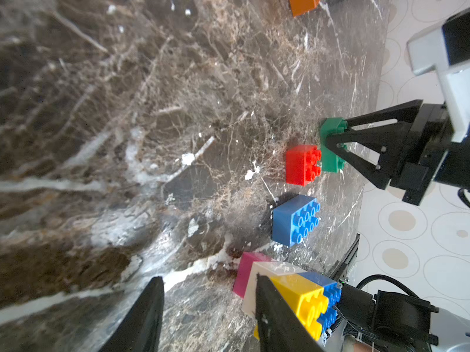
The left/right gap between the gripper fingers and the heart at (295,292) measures 4.8 centimeters to the right.
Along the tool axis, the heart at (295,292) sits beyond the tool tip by 0.7 centimeters.
